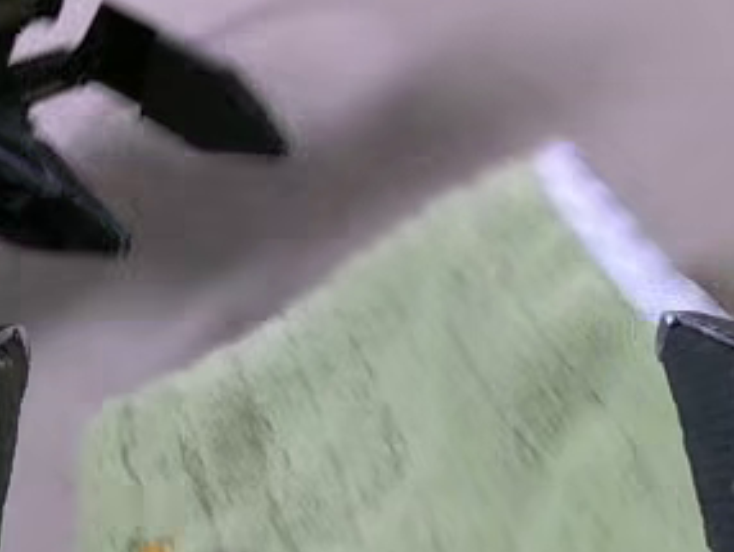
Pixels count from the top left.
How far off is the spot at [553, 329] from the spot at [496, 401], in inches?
0.7 inches
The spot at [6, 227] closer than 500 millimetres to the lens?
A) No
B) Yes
B
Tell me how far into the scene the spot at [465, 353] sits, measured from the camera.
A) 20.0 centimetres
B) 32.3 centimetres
A
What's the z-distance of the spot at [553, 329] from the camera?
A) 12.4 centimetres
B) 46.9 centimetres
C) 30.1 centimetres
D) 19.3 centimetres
D
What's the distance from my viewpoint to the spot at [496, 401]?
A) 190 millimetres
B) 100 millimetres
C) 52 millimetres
A
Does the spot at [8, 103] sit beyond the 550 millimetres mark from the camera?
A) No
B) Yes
A
